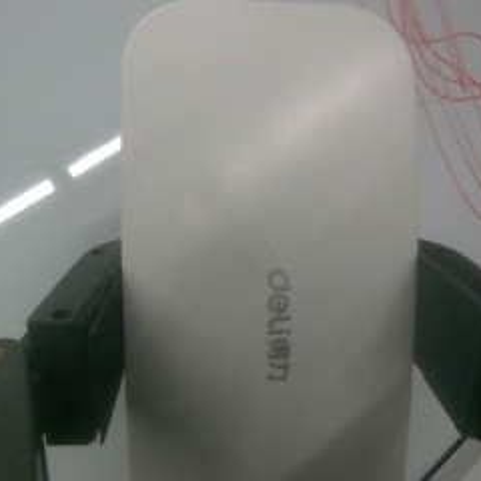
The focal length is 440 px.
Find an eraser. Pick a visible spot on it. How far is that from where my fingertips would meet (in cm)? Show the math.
Where the fingertips would meet: pixel (261, 269), depth: about 11.4 cm
Eraser: pixel (271, 201), depth: about 8.5 cm
Forward = object depth - fingertip depth = 8.5 - 11.4 = -2.9 cm
Right of the fingertips: about 0.0 cm
Down from the fingertips: about -1.5 cm
Distance = sqrt(forward^2 + right^2 + down^2) = sqrt((-2.9)^2 + 0.0^2 + (-1.5)^2) = 3.3 cm
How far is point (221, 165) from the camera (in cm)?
8.5
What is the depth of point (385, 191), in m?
0.089
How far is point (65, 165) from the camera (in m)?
0.166
